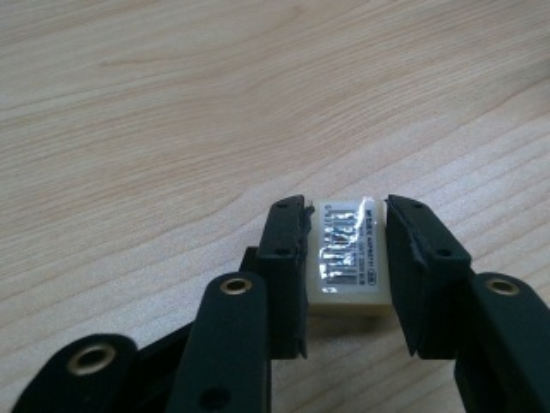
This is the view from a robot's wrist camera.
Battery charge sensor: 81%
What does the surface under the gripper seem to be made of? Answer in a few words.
Wood or wood-effect laminate

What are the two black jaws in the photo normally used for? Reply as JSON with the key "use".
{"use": "gripping and holding objects"}

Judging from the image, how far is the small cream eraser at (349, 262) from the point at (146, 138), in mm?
97 mm

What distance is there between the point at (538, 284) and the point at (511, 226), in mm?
20 mm

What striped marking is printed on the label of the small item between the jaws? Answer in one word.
Barcode

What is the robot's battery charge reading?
The battery charge reading is 81%.

